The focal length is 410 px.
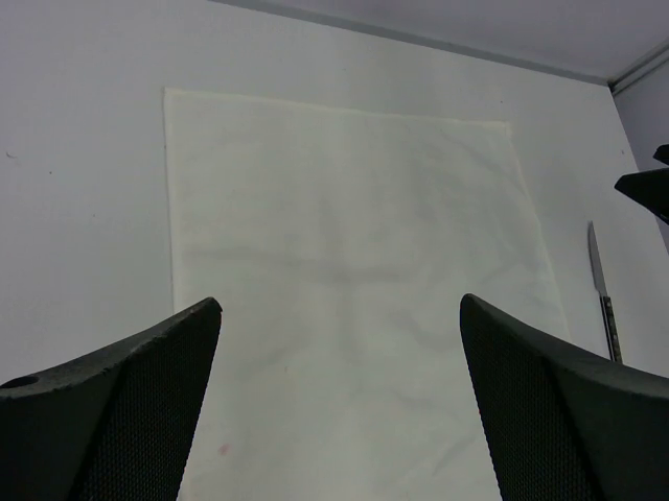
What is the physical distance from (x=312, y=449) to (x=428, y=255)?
25.3cm

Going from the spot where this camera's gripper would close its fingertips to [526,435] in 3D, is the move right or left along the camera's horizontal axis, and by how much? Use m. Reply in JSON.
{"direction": "right", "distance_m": 0.045}

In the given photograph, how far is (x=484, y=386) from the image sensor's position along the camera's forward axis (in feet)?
0.40

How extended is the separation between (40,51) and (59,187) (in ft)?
0.48

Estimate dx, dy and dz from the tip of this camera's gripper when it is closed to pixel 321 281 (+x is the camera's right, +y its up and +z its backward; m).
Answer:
(-0.018, -0.012, -0.287)

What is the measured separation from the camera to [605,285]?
0.60 m

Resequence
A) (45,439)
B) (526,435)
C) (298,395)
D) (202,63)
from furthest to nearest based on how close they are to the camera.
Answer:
(202,63) → (298,395) → (526,435) → (45,439)

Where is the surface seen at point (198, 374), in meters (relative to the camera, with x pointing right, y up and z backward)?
(-0.044, -0.037, -0.125)

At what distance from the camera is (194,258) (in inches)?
15.59

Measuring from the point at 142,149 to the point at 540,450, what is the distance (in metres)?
0.43

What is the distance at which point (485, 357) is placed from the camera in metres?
0.12

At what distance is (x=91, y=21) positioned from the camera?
42.8 centimetres

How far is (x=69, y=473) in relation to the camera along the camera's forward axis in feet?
0.23

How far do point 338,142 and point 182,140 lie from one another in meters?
0.18

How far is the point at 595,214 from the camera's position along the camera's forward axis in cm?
64.1

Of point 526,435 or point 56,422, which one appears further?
point 526,435

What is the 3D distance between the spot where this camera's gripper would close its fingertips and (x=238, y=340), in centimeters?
26.5

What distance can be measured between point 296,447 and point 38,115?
39.4cm

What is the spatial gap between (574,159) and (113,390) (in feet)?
2.45

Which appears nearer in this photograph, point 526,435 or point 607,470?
point 607,470

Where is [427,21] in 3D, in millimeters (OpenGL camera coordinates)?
(131, 350, -614)

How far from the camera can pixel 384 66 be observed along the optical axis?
1.854 ft

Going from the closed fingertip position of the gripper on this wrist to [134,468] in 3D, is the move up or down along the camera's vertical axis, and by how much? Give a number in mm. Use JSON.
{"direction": "down", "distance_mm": 28}

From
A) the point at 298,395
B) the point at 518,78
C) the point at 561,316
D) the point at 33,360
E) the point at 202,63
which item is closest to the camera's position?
the point at 33,360

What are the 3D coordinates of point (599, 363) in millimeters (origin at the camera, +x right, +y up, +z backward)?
(55, -23, -85)

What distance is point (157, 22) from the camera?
0.46 metres
